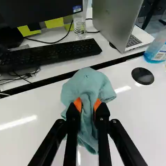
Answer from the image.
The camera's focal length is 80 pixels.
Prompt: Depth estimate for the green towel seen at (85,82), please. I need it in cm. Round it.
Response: 14 centimeters

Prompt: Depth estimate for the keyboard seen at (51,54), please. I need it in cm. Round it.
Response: 36 centimeters

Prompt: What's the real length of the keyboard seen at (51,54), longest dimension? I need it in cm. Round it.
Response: 43 centimeters

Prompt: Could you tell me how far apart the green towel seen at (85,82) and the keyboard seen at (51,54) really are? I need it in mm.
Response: 295 millimeters

